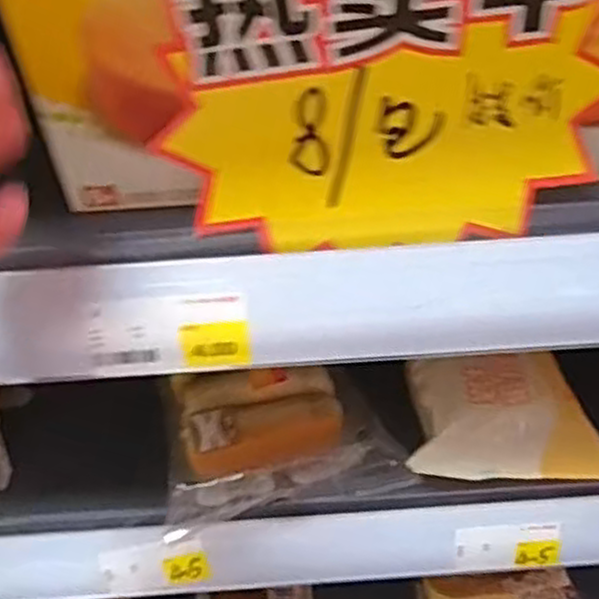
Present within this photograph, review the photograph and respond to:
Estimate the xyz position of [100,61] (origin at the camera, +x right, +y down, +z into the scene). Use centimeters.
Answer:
(-6.5, -7.7, 26.1)

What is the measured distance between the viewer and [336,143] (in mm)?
277

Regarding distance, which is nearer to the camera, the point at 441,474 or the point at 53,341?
the point at 53,341

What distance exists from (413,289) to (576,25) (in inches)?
4.01

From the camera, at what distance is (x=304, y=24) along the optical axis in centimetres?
25.1

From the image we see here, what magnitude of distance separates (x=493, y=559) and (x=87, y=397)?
0.885 feet

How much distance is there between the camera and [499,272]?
0.949 feet

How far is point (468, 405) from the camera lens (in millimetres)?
411

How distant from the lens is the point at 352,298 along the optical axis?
29.2 centimetres

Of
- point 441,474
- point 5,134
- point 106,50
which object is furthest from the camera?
point 441,474

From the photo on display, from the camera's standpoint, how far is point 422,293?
292 mm

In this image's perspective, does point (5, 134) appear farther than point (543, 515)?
No

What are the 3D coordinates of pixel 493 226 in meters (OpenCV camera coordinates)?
(0.072, -0.026, 0.288)

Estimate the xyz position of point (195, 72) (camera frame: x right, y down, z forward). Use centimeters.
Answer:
(-3.4, -7.3, 26.1)

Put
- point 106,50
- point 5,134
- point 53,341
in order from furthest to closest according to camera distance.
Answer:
point 53,341, point 106,50, point 5,134

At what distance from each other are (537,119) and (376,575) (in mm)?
281

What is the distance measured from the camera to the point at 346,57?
0.855 feet

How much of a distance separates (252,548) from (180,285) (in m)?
0.207

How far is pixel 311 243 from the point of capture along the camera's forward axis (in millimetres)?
292

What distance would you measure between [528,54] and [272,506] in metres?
0.255

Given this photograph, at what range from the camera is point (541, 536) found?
0.431m

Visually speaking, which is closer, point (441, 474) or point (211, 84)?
point (211, 84)

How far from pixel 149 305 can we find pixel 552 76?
0.161 metres
